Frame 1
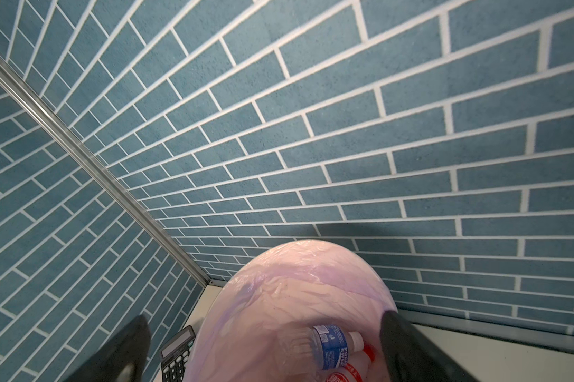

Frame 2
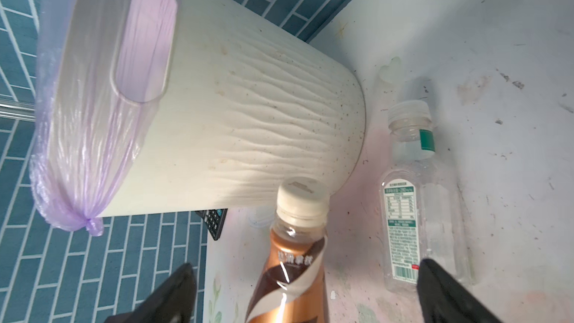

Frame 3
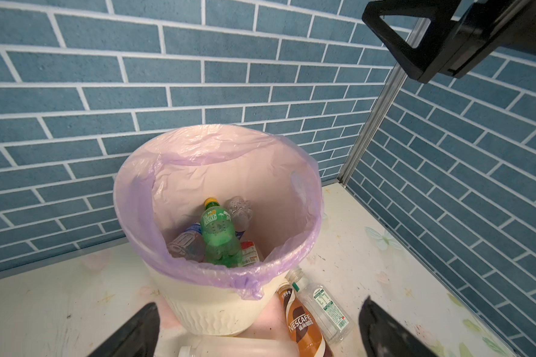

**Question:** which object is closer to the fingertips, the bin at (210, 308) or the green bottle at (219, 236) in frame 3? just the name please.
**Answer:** bin

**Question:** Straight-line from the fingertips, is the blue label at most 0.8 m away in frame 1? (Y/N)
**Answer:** Y

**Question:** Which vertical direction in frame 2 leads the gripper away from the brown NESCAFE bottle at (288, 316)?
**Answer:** up

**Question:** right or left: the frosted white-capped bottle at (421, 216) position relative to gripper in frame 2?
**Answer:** right

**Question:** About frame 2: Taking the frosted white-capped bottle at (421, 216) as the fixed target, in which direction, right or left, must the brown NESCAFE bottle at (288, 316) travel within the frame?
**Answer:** right

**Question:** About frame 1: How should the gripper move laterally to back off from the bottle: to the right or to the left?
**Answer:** left

